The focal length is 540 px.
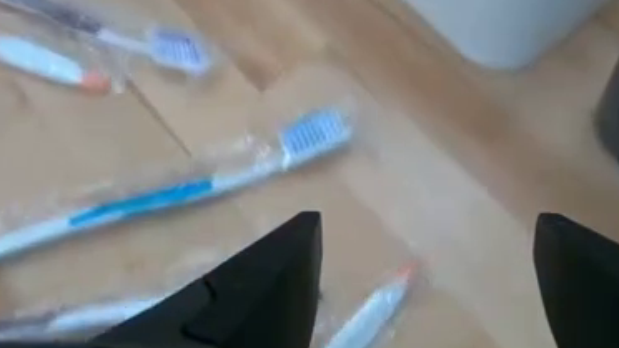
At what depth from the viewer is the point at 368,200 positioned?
0.790 feet

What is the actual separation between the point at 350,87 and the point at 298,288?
18.6 centimetres

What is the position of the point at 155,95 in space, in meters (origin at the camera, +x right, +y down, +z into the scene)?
(-0.074, -0.039, 0.275)

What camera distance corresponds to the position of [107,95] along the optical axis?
0.914ft

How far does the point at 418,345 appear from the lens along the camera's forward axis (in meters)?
0.216

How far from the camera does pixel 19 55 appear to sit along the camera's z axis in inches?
11.35

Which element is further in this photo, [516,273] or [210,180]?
[210,180]

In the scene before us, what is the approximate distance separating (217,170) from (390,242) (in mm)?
85

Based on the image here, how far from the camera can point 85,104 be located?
0.278 metres

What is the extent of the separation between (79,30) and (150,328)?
0.872ft

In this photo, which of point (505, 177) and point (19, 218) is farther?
point (19, 218)

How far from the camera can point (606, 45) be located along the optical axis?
0.254 m

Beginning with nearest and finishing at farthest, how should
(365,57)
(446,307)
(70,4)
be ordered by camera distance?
(446,307) → (365,57) → (70,4)

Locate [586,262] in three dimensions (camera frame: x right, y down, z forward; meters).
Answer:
(0.043, 0.014, 0.080)

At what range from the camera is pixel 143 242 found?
0.247 m

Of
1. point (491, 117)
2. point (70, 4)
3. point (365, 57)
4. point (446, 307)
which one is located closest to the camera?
point (446, 307)

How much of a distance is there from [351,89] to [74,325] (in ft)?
0.508

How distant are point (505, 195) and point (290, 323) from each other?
0.567ft

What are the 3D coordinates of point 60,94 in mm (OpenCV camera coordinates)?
(-121, -40, 282)

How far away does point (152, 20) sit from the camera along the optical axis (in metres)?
0.293

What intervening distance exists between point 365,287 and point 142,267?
0.095 metres

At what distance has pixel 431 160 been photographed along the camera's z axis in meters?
0.244

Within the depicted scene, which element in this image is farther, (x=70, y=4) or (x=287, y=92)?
(x=70, y=4)
